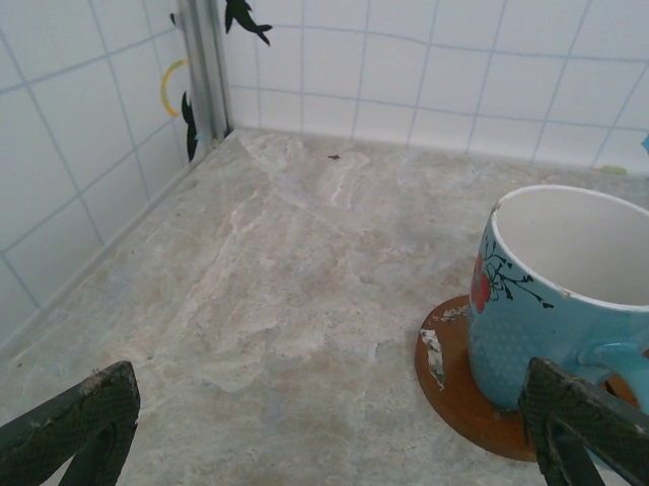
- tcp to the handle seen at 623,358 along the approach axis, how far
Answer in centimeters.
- 3.8 centimeters
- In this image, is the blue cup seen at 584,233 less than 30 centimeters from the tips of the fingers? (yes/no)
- yes
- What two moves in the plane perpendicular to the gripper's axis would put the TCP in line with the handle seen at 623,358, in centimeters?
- right 10.7 centimeters; down 2.9 centimeters
